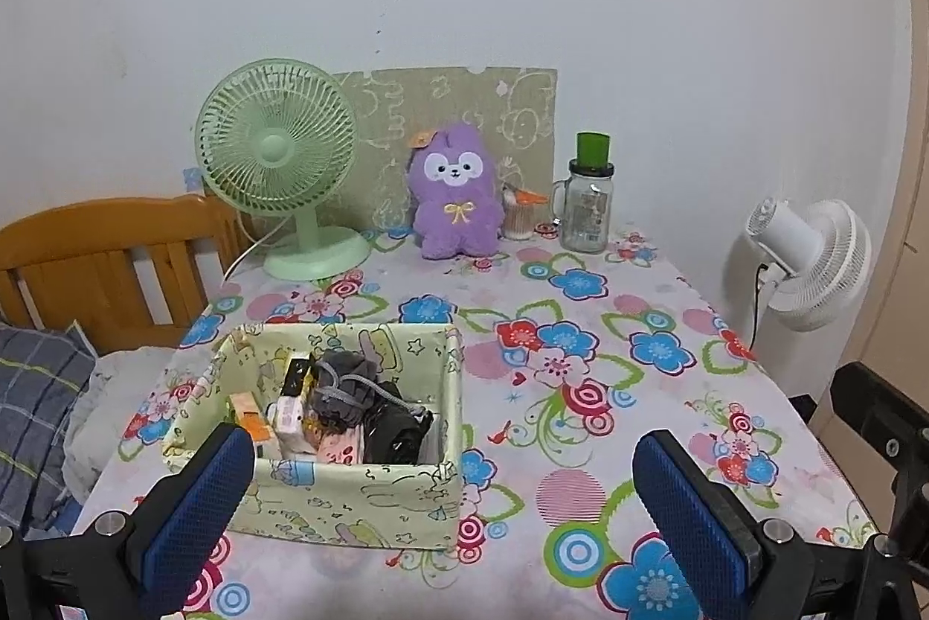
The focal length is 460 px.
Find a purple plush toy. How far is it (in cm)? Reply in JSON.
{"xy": [456, 196], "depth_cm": 67.9}
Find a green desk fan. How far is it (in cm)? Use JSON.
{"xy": [280, 170], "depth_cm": 53.7}
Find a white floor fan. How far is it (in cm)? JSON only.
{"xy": [808, 260], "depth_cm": 67.6}
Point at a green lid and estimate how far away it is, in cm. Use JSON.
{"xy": [592, 151], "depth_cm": 63.6}
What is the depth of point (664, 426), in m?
0.380
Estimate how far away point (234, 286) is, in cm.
65.4
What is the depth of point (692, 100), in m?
0.721
